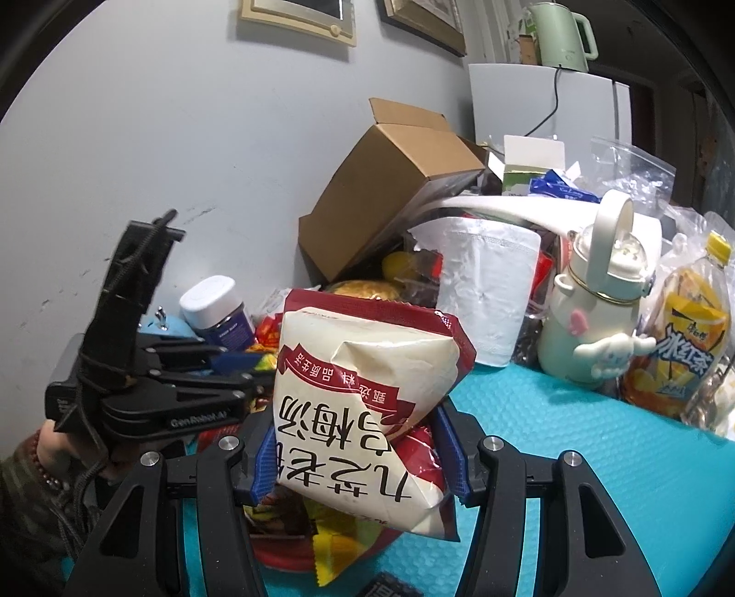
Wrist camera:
Which is closer: the spot at (133, 348), the red-and-white snack bag @ (364, 413)?
The red-and-white snack bag @ (364, 413).
which one is more distant the spot at (545, 283) or the spot at (165, 432)
The spot at (545, 283).
What is the Euclidean distance between the red-and-white snack bag @ (364, 413) and the spot at (545, 283)? A rough figure will do.
295 mm.
Please determine whether the spot at (551, 361) is closer to the camera than the spot at (150, 299).
No.
What margin of depth does the spot at (351, 276) have over the spot at (354, 176)? A rough figure will do.
143 mm.
Could you work out the distance between the spot at (351, 276) and the spot at (354, 176)? A rough figure will do.
175 mm.
